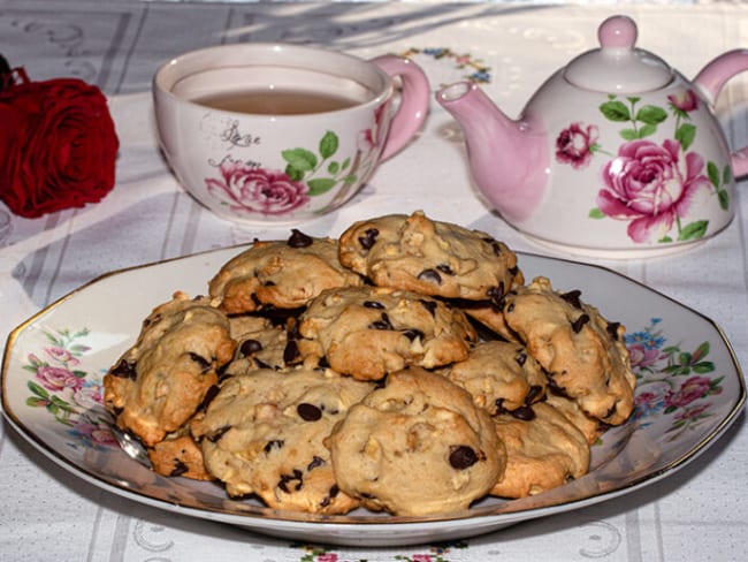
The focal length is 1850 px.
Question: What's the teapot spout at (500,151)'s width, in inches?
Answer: That'd be about 1.5 in.

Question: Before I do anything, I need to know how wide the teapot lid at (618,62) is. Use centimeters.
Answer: I'd say 4.5 cm.

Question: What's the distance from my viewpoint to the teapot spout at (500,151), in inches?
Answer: Depth: 33.4 in.

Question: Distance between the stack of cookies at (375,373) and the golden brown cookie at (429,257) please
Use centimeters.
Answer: Somewhere around 5.8 cm.

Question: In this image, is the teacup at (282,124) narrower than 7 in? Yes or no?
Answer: yes

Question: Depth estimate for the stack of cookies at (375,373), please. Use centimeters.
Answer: It's 67.5 cm away.

